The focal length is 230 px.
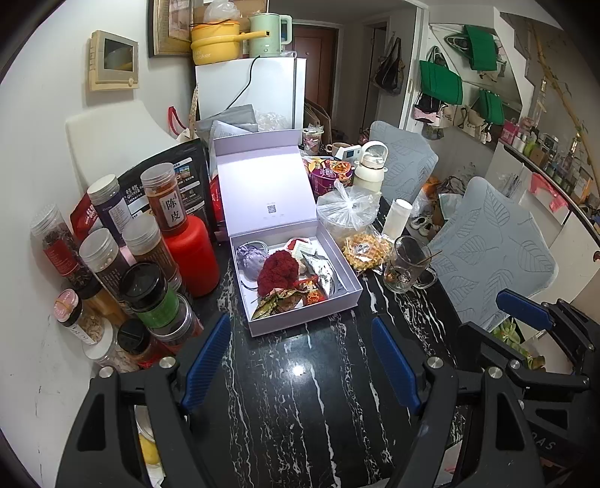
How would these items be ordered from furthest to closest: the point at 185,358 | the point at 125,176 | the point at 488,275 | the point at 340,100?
the point at 340,100 > the point at 488,275 > the point at 125,176 > the point at 185,358

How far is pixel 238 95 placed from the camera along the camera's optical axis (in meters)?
0.842

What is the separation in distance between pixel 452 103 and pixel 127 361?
7.961 feet

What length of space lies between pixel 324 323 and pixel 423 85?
77.63 inches

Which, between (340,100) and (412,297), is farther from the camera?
(340,100)

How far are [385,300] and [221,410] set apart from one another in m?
0.395

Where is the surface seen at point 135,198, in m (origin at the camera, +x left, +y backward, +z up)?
(0.313, -0.352, 0.107)

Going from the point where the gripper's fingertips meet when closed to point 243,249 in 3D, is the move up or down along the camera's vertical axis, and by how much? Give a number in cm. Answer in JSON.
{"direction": "up", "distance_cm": 4.4}

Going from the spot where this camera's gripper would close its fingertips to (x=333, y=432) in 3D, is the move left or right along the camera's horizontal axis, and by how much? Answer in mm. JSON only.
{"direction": "right", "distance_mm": 56}

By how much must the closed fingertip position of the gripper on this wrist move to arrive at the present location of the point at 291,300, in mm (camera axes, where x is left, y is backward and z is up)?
(13, -265, -47)

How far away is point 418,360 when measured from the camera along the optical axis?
74 millimetres

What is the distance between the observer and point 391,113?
1863 mm

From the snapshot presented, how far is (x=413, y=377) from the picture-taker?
6.6 cm

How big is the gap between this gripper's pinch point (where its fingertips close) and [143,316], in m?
0.257

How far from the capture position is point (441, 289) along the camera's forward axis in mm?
494

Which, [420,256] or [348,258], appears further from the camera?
[348,258]

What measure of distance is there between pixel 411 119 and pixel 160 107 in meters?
1.922

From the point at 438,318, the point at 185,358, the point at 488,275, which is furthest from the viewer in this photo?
the point at 488,275

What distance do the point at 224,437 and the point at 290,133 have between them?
2.209ft

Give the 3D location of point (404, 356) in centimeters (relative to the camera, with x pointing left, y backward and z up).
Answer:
(-4.1, -7.7, -4.0)

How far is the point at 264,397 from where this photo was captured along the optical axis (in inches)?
12.93

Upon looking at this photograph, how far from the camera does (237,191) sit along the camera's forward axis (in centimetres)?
52.4

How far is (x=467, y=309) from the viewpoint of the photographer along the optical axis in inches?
22.56

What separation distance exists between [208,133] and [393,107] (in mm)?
1998

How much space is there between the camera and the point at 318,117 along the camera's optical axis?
3.670 ft

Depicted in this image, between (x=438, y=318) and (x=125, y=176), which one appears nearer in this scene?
(x=125, y=176)

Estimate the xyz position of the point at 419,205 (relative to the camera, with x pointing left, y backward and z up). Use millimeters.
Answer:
(-1036, -1764, 421)
